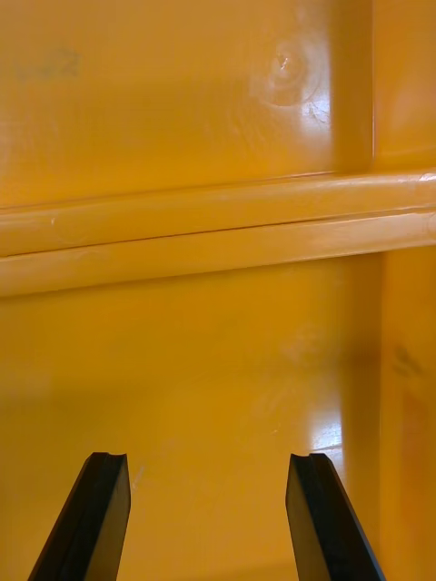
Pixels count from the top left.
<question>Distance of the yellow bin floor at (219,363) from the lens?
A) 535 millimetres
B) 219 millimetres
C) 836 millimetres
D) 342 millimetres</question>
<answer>B)</answer>
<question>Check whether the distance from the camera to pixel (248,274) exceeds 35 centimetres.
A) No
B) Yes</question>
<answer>A)</answer>
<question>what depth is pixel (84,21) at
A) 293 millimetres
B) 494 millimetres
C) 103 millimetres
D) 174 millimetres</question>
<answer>D)</answer>
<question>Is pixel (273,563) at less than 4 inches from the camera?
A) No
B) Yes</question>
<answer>A)</answer>
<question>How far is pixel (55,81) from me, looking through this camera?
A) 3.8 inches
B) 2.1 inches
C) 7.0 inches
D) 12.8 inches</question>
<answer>C)</answer>
